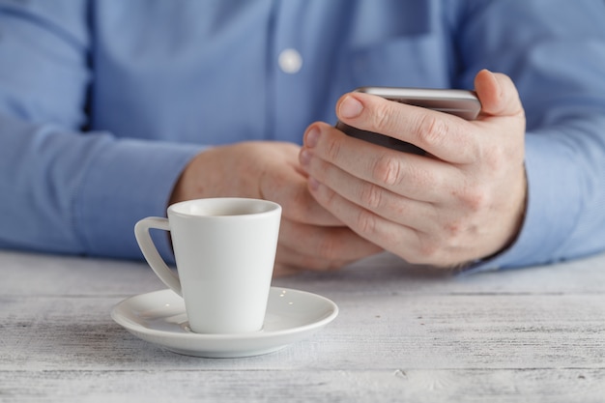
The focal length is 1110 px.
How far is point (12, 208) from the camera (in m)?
0.828
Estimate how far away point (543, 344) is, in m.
0.606
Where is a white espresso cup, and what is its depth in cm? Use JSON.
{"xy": [217, 260], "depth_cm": 57.6}
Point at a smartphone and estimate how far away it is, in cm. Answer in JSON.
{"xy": [416, 99], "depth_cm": 64.6}
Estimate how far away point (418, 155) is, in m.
0.671
